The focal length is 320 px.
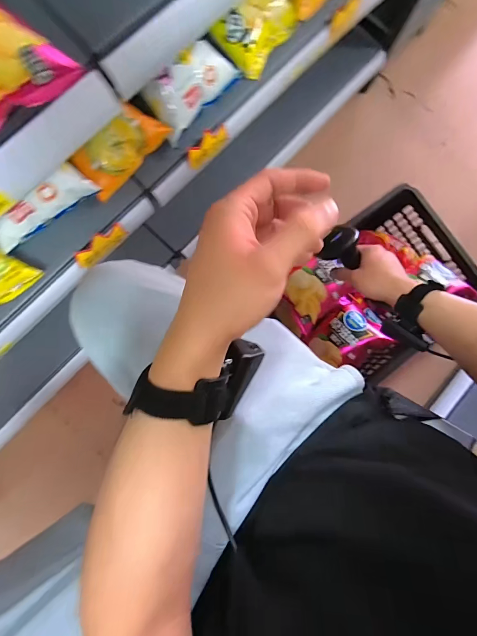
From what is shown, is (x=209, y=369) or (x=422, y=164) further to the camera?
(x=422, y=164)

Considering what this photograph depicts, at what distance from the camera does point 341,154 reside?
1330mm

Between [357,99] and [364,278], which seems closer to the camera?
[364,278]

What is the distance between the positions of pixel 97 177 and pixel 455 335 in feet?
1.80

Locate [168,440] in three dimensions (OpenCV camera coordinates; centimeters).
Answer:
(-4.9, 8.6, 22.8)

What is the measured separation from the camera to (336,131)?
1.27 metres

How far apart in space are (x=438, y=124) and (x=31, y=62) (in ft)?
4.60

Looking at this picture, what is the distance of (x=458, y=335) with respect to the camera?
0.38m

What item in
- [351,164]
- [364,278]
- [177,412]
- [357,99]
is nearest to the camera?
[177,412]

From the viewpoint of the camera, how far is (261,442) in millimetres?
329

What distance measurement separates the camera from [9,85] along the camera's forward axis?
268 millimetres

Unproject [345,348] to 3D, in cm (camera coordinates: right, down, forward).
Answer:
(24.2, 6.9, 73.0)

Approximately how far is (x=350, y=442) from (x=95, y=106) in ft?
1.46

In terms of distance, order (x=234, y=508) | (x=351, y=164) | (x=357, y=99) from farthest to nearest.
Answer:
(x=351, y=164), (x=357, y=99), (x=234, y=508)

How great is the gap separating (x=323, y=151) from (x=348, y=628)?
1.44 m

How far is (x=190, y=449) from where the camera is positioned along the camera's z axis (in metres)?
0.24

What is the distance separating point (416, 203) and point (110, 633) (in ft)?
3.17

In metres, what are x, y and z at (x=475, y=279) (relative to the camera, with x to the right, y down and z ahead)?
(0.590, -0.096, 0.805)

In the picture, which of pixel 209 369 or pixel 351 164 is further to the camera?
pixel 351 164

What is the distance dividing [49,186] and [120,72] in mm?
207

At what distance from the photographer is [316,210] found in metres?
0.20

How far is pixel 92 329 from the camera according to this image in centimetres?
38.0

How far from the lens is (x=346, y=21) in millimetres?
699
